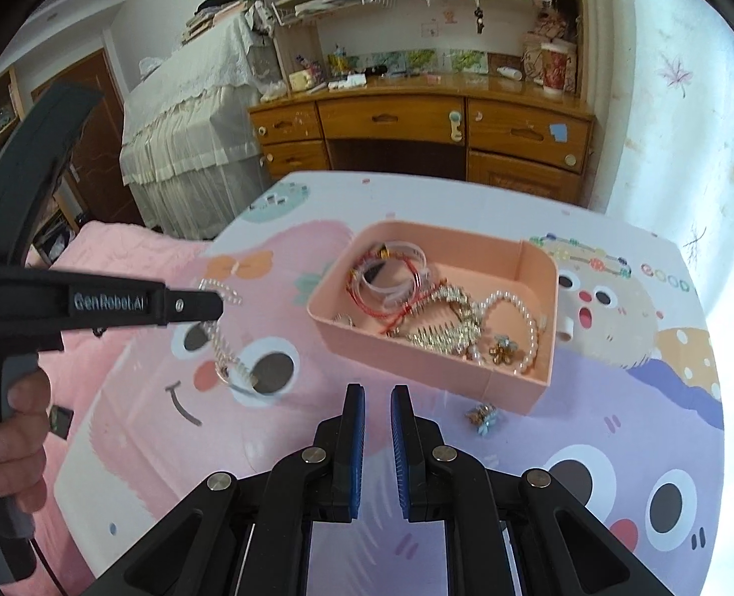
Judging by eye, pixel x=595, y=146 is 0.540 m from the camera.
Seen from the camera, pixel x=397, y=91 lies at a depth of 0.728 m.
The depth at pixel x=570, y=163 is 0.626 m.
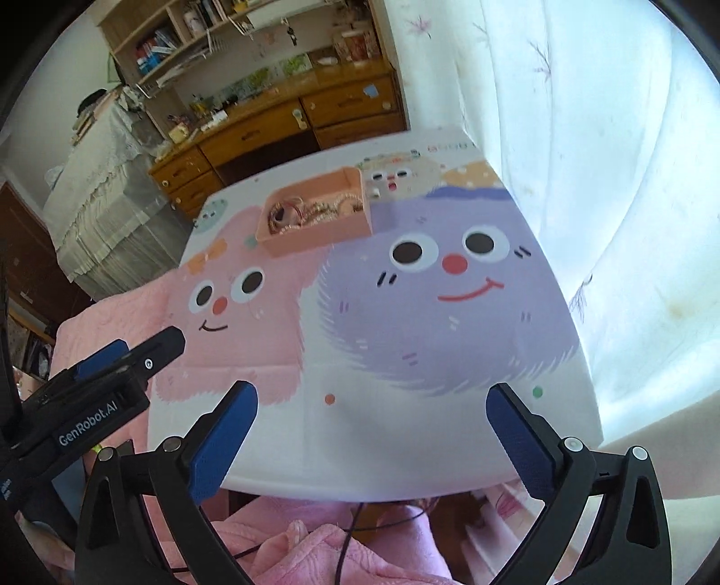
Judging by eye, pixel x=493, y=245 is 0.345 m from the camera.
Seen from the camera, pixel x=201, y=222 lies at a depth of 0.554 m.
The depth at pixel x=464, y=263 is 0.342 m.
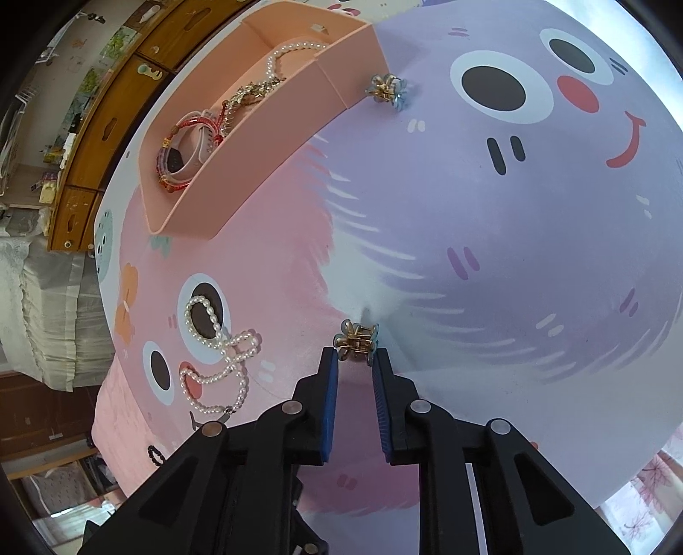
Judging by eye, pixel x=262, y=79 is 0.149 m from the camera.
Seen from the camera, pixel x=222, y=349 lies at a depth of 0.166 m.
The depth at pixel x=211, y=141 is 0.154 m.
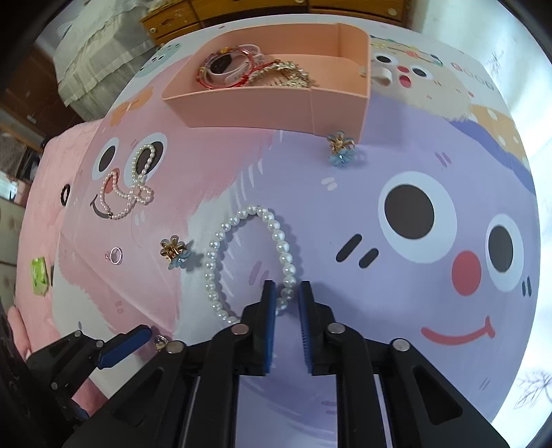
Judging by eye, pixel x=391, y=110 is 0.146 m from the camera.
Seen from the camera, pixel x=419, y=287 lies at a depth of 0.118 m.
The depth at pixel x=383, y=288 is 0.122 m.
